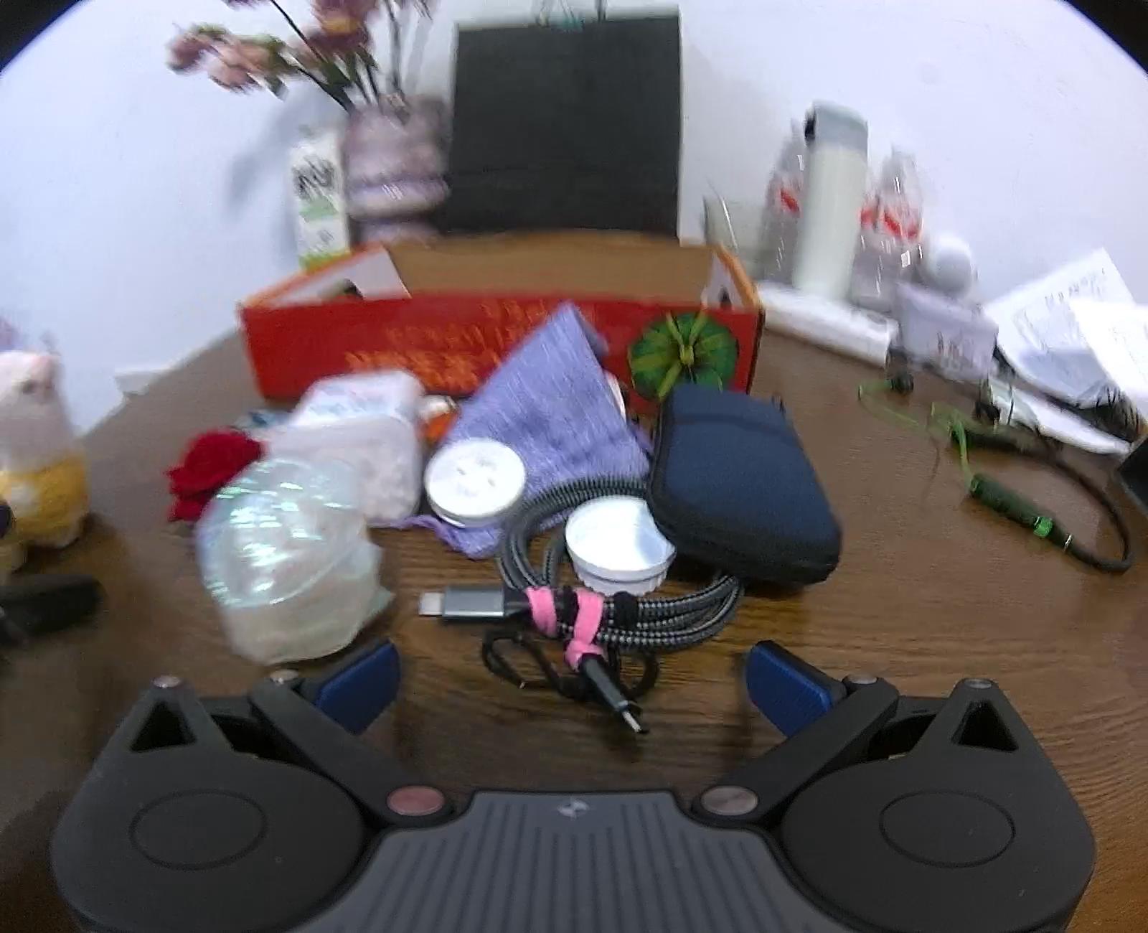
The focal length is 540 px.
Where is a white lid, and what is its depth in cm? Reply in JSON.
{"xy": [476, 481], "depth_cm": 21.0}
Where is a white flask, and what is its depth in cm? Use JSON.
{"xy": [834, 130], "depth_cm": 35.6}
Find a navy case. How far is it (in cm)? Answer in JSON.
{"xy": [739, 500], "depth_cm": 17.2}
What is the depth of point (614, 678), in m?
0.15
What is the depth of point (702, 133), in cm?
49.9
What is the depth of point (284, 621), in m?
0.13
